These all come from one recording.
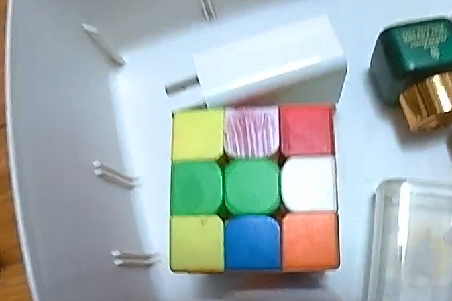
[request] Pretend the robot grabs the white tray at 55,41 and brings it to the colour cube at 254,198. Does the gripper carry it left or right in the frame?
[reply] Right.
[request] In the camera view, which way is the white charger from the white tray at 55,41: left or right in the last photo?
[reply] Right.
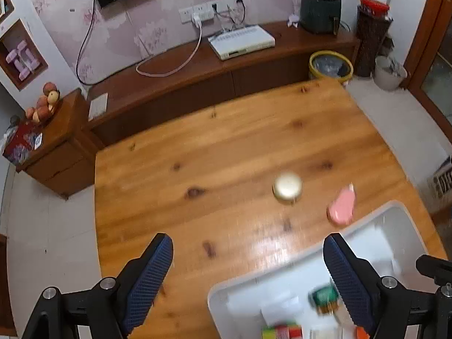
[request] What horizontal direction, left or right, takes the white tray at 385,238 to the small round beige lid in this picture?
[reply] Left.
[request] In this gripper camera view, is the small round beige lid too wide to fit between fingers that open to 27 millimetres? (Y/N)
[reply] Y.
